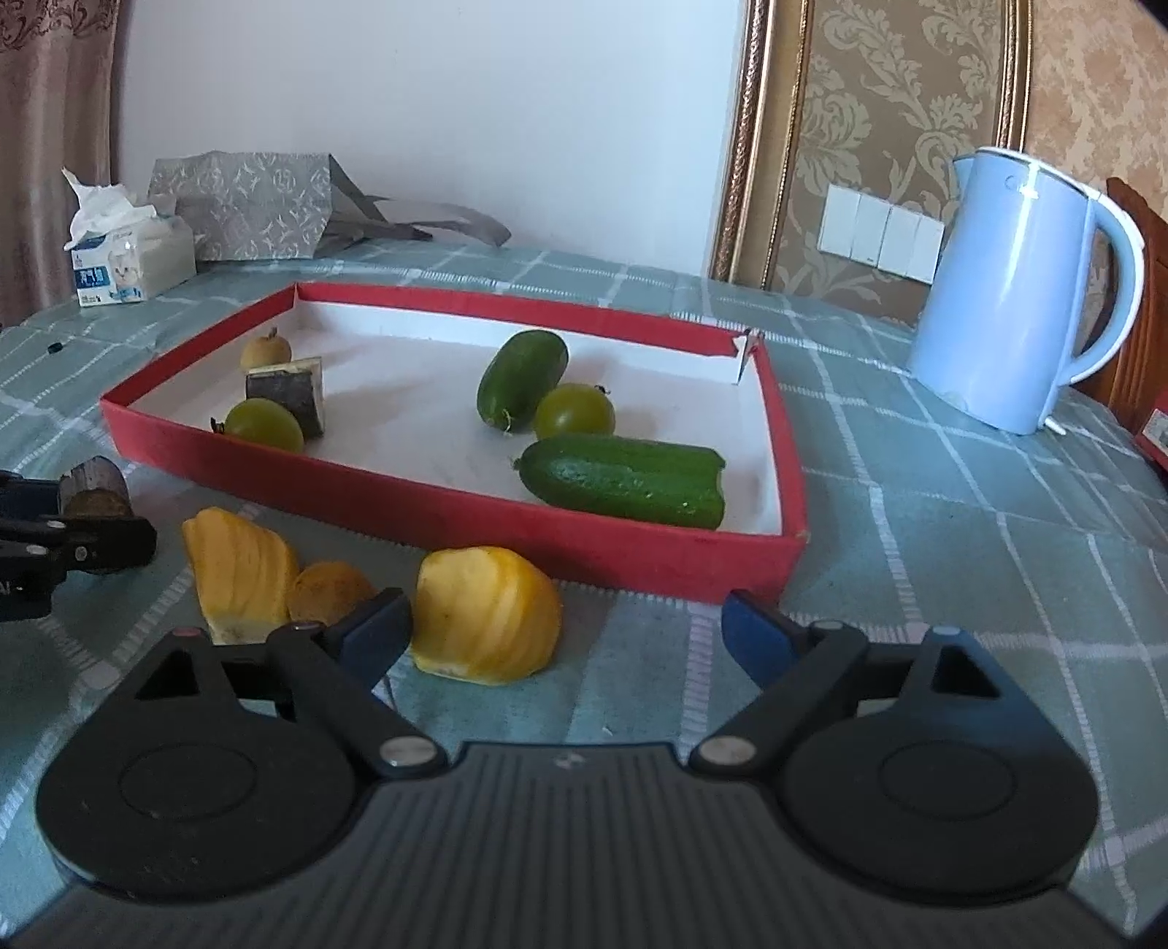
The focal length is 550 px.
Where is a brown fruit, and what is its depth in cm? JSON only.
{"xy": [330, 588], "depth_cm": 14.4}
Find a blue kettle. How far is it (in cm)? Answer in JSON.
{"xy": [1004, 308], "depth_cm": 32.4}
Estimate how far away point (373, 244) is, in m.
0.58
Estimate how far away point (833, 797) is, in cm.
4.5
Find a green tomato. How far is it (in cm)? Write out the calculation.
Location: (574, 406)
Edge pixels: (535, 412), (612, 406)
Apparent span = sqrt((612 - 535)^2 + (412 - 406)^2) = 77 px
Physical span: about 3.3 cm
Distance from the camera = focal length * physical span / apparent span = 550 * 3.3 / 77 = 23.6 cm
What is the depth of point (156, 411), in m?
0.23
